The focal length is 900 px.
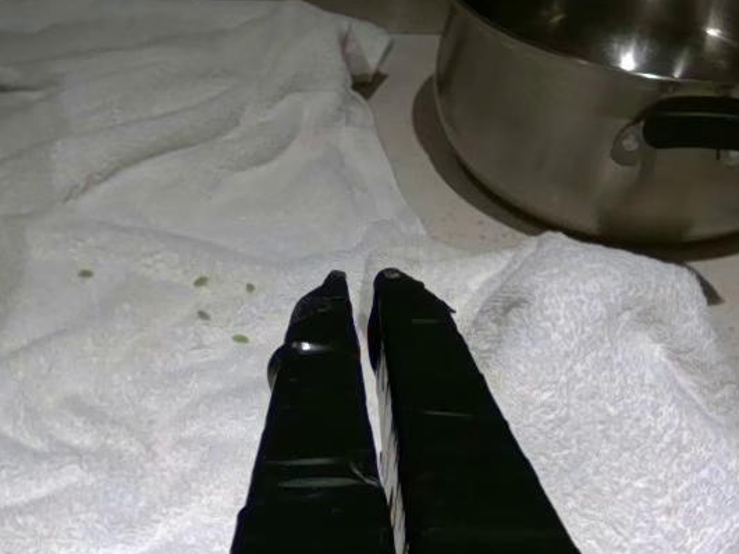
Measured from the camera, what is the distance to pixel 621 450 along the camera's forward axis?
12.86 inches

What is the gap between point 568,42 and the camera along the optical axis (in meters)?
0.621

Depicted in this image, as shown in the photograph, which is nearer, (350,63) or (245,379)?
(245,379)

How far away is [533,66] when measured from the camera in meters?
0.462

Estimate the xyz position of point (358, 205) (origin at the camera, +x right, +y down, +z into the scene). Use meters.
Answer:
(-0.008, -0.041, 0.520)

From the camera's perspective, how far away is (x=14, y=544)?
33.3cm

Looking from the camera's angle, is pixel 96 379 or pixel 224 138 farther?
pixel 224 138

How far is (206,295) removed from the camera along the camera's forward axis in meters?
0.451

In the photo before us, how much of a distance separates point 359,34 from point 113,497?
0.404 meters

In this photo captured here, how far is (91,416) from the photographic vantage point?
0.386 m

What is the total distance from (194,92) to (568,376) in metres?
0.356

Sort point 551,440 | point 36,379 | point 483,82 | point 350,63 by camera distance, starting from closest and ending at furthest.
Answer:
point 551,440, point 36,379, point 483,82, point 350,63

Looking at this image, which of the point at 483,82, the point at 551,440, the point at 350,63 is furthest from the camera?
the point at 350,63

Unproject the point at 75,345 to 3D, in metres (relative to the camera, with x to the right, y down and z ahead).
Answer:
(-0.141, 0.033, 0.418)

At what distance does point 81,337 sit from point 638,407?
0.254 meters

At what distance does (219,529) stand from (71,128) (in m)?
0.309

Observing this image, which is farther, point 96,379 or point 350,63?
point 350,63

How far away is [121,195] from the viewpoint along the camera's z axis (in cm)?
51.0

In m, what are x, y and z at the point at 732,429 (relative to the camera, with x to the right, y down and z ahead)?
(0.135, 0.057, 0.340)

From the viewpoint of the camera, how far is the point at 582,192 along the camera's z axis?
49.4cm

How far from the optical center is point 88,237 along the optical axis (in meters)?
0.477

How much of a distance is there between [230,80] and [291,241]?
0.559ft

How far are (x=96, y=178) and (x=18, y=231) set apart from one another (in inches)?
2.49
